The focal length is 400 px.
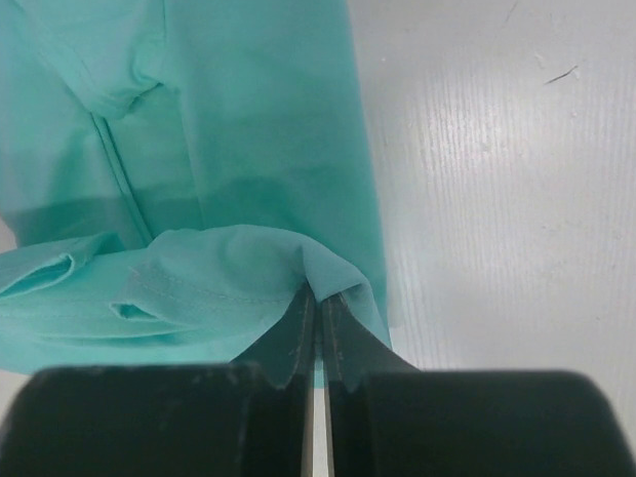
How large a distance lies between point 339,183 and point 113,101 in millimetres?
136

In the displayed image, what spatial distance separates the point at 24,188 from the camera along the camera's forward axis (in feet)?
0.83

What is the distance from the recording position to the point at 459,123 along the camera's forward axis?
0.700 feet

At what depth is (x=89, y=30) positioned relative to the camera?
211 millimetres

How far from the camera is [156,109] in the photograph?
0.760 feet

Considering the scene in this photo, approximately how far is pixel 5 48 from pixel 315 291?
236mm

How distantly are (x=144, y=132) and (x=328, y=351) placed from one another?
0.21 meters

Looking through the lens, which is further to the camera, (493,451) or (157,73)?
(157,73)

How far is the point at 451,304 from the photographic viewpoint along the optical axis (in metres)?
0.24

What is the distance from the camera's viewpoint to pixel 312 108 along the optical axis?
0.712 ft

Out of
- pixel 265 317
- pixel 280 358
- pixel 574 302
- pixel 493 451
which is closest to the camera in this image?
pixel 493 451

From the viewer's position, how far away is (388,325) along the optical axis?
25.6cm

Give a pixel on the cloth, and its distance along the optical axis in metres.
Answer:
(230, 266), 0.182 metres

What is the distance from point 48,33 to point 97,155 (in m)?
0.07

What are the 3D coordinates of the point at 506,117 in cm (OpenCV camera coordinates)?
(9.9, -6.4, 20.7)

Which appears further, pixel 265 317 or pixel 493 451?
pixel 265 317

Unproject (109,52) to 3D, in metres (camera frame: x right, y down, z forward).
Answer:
(-0.111, -0.099, 0.212)

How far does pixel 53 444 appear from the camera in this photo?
28mm
